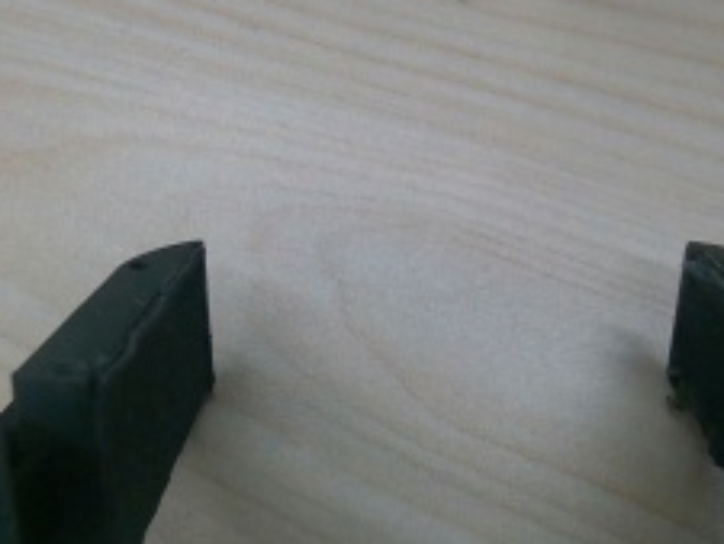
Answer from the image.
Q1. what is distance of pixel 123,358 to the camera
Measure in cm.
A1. 6.7

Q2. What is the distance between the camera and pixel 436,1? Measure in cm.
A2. 14.5

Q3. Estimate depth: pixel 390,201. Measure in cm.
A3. 12.2

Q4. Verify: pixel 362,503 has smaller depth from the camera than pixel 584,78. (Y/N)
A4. Y

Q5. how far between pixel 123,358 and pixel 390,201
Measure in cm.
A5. 6.5

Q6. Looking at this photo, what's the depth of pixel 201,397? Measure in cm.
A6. 9.8

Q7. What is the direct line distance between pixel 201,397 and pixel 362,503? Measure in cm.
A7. 2.7

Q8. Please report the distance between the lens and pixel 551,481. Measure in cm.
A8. 9.9

